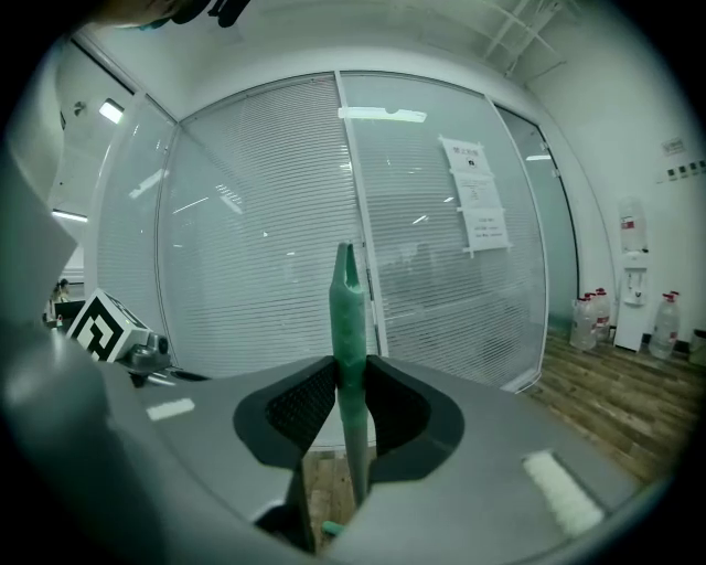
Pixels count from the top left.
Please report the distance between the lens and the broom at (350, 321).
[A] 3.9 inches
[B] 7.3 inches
A
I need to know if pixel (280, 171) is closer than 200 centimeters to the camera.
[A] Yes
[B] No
A
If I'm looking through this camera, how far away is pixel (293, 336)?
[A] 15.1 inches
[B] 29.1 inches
B
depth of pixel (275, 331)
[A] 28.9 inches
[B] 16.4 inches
A
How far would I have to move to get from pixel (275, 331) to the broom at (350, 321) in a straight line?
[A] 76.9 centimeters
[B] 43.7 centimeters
A
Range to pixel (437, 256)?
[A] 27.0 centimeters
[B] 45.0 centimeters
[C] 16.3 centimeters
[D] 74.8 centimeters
D
